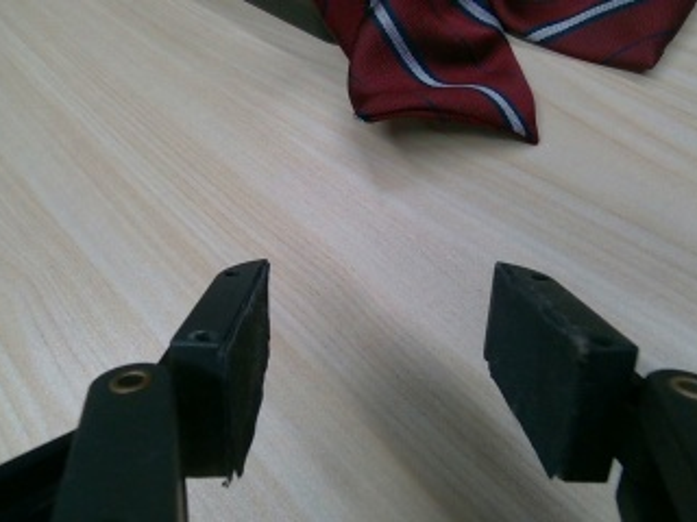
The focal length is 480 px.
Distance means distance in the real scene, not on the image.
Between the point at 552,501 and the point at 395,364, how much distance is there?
5.0cm

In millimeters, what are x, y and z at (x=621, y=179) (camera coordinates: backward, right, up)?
(-147, 84, 25)

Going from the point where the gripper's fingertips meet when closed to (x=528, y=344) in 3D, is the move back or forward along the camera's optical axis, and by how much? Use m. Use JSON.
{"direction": "back", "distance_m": 0.030}

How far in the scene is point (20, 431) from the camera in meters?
0.14

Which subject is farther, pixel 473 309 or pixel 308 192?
pixel 308 192

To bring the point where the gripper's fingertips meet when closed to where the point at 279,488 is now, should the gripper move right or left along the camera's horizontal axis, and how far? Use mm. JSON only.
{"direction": "left", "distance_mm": 23}

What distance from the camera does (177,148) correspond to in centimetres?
18.0

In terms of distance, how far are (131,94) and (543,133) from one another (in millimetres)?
164

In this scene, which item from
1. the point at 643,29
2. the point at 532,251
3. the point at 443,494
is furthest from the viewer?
the point at 643,29

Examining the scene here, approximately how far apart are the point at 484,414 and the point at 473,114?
8.9 centimetres

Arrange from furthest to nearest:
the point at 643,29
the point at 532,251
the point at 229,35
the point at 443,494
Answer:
the point at 229,35
the point at 643,29
the point at 532,251
the point at 443,494

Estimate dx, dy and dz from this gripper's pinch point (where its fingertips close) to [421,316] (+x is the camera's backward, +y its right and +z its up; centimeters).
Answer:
(-2.7, 1.6, -1.0)

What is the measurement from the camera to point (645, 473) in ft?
0.21

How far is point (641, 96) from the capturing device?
0.16 metres

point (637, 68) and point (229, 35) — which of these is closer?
point (637, 68)

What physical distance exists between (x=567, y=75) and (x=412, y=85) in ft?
0.19

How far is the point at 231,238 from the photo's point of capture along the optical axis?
160 mm

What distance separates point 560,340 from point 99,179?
0.570ft

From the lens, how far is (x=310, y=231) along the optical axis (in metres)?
0.16

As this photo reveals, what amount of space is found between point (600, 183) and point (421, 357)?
7.7 cm

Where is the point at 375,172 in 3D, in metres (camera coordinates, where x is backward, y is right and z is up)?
(-0.162, 0.009, 0.030)

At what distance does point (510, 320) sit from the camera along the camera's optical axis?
89mm

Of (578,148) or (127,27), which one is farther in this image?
(127,27)

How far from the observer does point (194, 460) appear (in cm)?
7.2

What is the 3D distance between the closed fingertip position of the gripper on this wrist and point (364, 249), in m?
0.04

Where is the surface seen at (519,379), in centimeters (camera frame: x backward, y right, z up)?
(-8.6, 3.1, -2.1)

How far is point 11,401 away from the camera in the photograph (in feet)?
0.48
